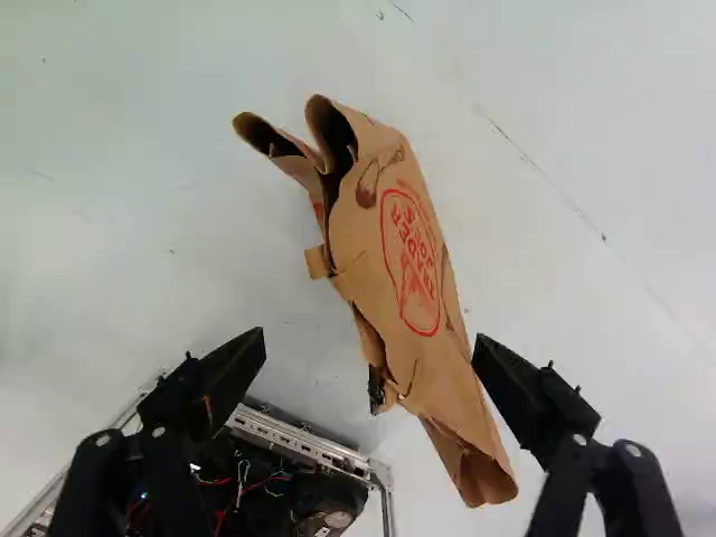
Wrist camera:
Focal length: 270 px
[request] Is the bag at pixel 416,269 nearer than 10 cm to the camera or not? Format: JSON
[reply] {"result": false}
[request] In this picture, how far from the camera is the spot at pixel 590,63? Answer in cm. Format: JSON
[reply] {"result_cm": 39.7}
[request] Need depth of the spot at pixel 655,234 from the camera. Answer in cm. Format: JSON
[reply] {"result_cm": 49.4}
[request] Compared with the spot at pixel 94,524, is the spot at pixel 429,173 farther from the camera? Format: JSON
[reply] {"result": true}
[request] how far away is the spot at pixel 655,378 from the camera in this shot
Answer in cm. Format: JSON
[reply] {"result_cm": 61.2}
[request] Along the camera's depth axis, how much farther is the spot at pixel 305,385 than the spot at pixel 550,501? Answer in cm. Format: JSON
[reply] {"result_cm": 51.8}
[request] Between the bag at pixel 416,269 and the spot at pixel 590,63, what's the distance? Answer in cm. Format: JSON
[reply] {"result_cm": 44.4}
